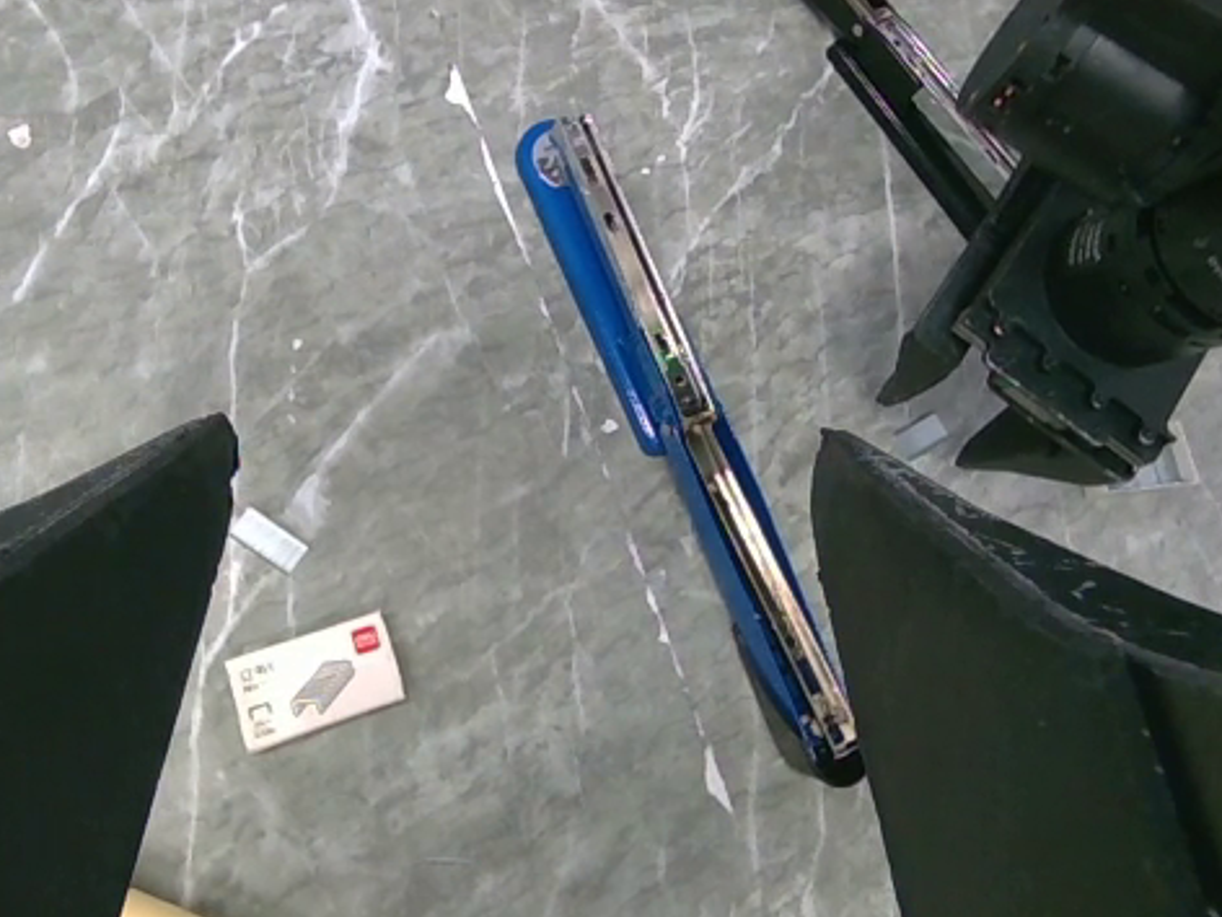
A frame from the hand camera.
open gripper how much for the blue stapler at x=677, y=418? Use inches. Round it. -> About 1 inch.
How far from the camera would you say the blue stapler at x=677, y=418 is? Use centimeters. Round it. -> About 40 centimeters.
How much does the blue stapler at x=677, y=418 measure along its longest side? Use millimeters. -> About 286 millimeters.
